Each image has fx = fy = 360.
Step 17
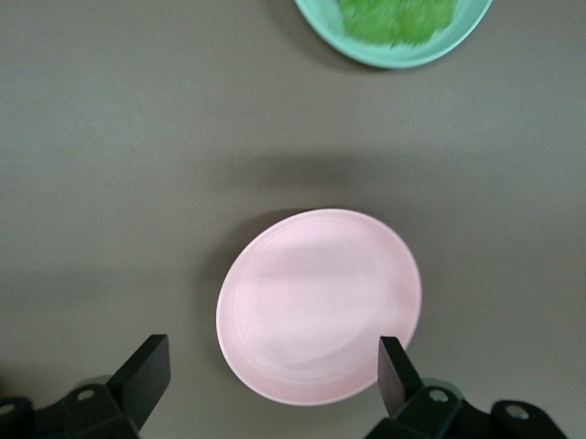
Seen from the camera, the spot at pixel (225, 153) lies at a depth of 12.3 inches.
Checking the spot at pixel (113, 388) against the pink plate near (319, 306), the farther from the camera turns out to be the pink plate near (319, 306).
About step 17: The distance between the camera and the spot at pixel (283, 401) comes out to 13.2 inches.
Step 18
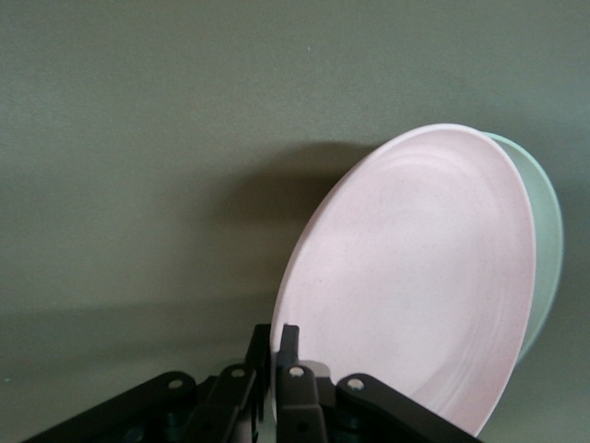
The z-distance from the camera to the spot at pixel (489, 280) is 9.1 inches.
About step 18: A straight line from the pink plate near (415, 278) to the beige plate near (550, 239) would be 5.8 inches long.
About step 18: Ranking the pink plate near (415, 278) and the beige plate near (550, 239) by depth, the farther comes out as the beige plate.
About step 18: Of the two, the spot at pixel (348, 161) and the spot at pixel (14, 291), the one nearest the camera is the spot at pixel (14, 291).
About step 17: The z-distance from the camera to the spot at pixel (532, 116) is 14.5 inches.
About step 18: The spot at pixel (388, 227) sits 7.7 inches from the camera.
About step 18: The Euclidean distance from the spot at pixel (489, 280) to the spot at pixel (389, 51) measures 6.2 inches.
